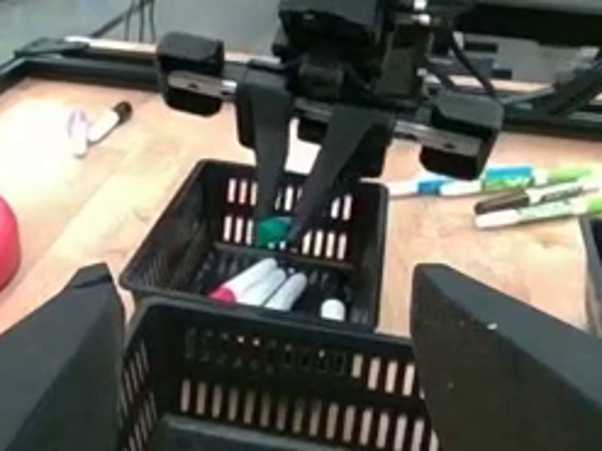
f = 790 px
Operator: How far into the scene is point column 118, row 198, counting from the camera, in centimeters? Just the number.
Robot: 54.3
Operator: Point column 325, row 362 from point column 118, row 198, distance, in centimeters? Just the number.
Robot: 25.9
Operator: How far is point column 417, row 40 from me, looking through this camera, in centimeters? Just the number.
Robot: 41.1
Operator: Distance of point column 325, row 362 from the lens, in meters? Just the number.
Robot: 0.336
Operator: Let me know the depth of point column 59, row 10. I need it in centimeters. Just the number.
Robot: 334.6
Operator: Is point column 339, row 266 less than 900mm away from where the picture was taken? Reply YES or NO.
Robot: YES
